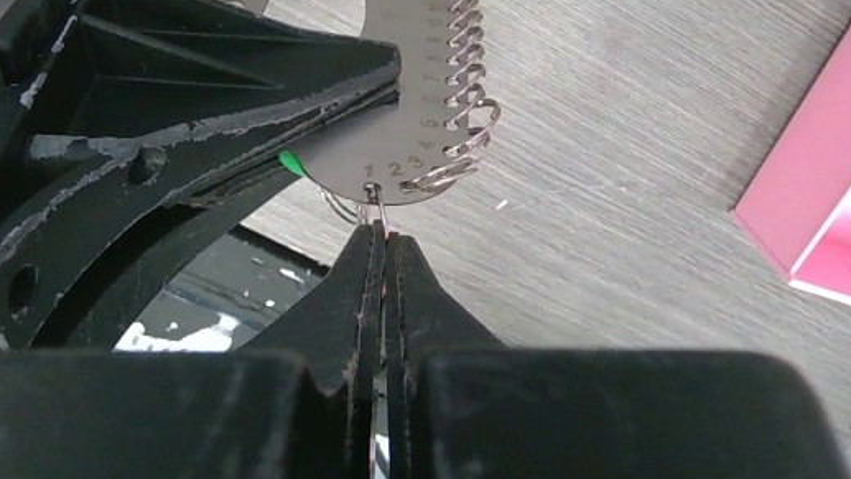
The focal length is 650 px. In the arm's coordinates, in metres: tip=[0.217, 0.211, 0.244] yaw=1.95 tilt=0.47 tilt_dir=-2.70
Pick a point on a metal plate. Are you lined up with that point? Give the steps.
Metal plate: pixel (387, 145)
Going straight down, the gripper lands at: (403, 35)
Offset right in the picture ≈ 0.000 m
Offset up in the picture ≈ 0.014 m (measured in the arm's xy plane; from this camera angle, the point appears below the landing spot)
Picture right, in the arm's axes = (cos(yaw), sin(yaw)) = (cos(1.95), sin(1.95)) = (-0.370, 0.929)
Picture up, in the arm's axes = (-sin(yaw), cos(yaw)) = (-0.929, -0.370)
Move = offset right · picture right + offset up · picture up = 0.000 · (-0.370, 0.929) + 0.014 · (-0.929, -0.370) = (-0.013, -0.005) m
New position = tip + move = (0.217, 0.211) + (-0.013, -0.005) = (0.204, 0.206) m
Distance to move = √((-0.013)² + (-0.005)²) = 0.014 m
Lined up (within 0.02 m)? 0.014 < 0.02, so yes
